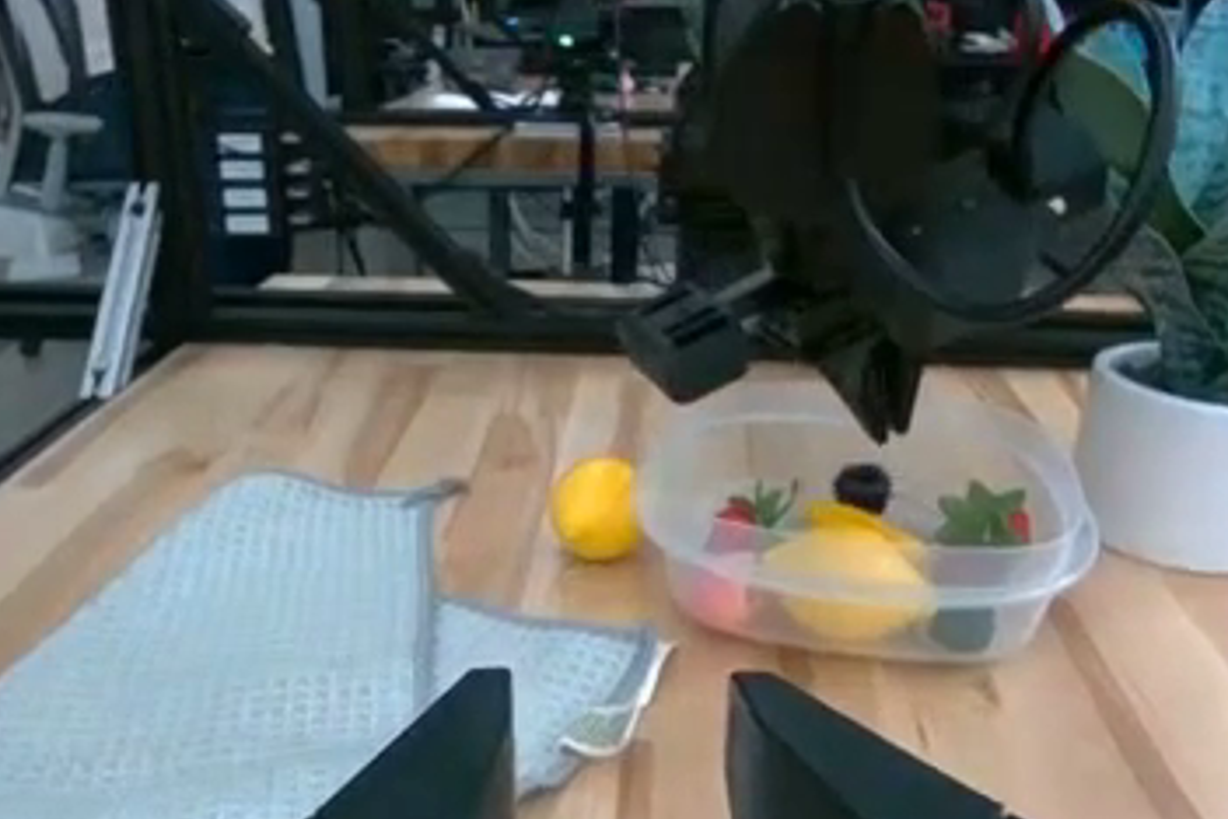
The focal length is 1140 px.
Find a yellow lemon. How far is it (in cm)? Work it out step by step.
Pixel: (596, 509)
Edges: (594, 460), (594, 561)
Apparent span = 561 − 460 = 101 px
Actual span ≈ 4.2 cm
Depth = focal length × actual span ÷ apparent span = 1140 × 4.2 ÷ 101 = 47.4 cm
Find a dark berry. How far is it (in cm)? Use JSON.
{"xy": [862, 488], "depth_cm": 48.9}
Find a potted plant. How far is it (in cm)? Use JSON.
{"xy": [1212, 418], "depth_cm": 44.8}
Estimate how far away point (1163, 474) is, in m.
0.47
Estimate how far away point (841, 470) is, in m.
0.50
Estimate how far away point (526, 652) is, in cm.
41.5
